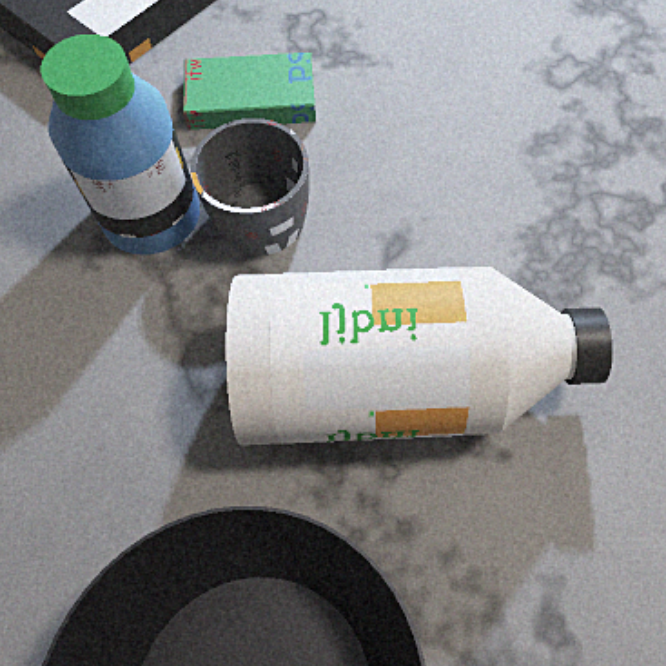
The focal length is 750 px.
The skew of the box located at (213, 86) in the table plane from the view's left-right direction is 4°.
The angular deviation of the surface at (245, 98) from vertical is 88°.
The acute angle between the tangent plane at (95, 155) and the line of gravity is 28°.
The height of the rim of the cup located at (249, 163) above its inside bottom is 39 mm.
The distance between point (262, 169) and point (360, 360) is 138 mm.
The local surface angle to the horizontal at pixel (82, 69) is 0°.
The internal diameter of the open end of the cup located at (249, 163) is 46 mm.
